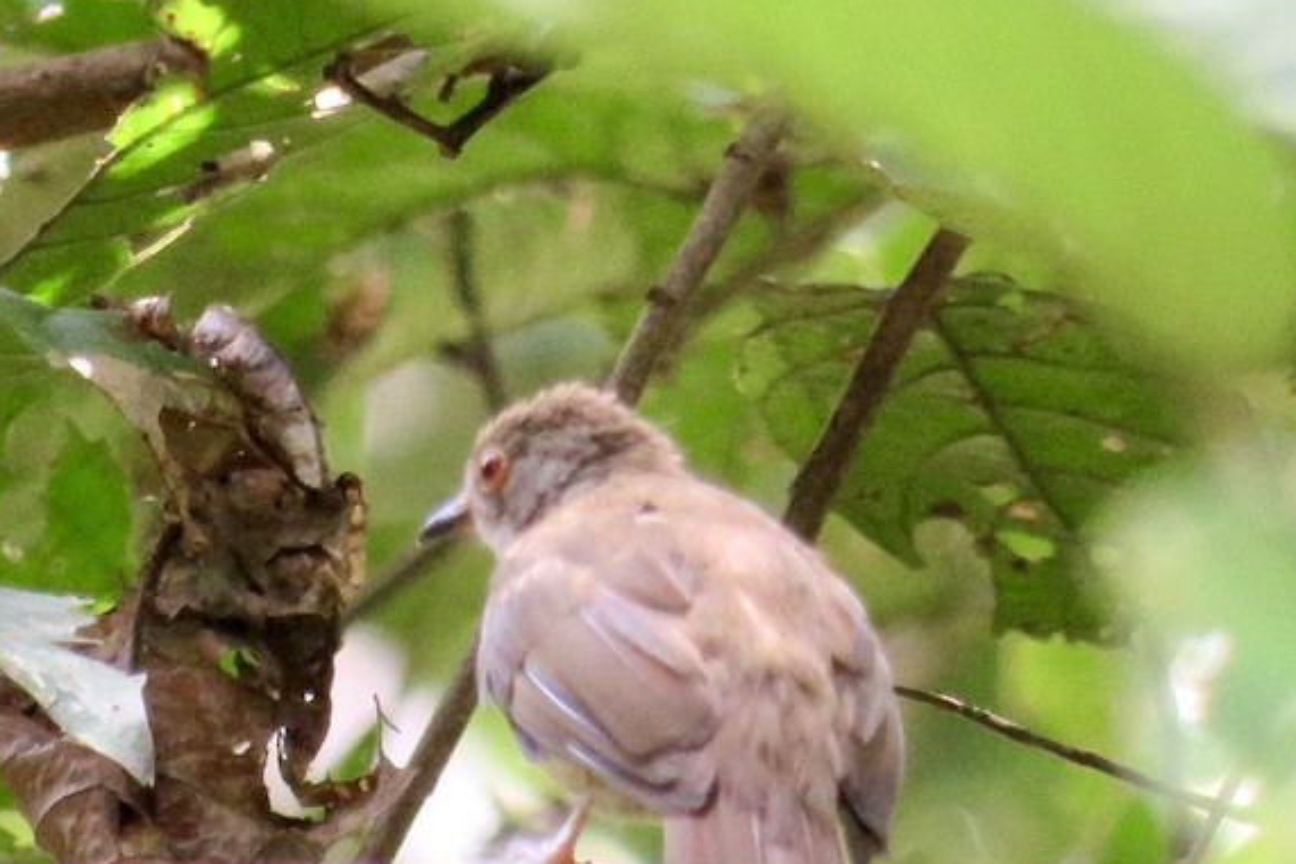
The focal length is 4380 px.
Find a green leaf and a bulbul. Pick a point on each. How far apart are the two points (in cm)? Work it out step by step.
Green leaf: at (981, 427), depth ≈ 103.7 cm
Bulbul: at (695, 708), depth ≈ 101.3 cm
Gap in the image plane ≈ 9.6 cm
Depth gap = 103.7 - 101.3 = 2.4 cm
Total distance = √(gap in the image plane² + depth gap²) = √(9.6² + 2.4²) = 9.9 cm
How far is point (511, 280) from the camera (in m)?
1.087
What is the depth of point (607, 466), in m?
1.157
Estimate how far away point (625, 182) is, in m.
1.041
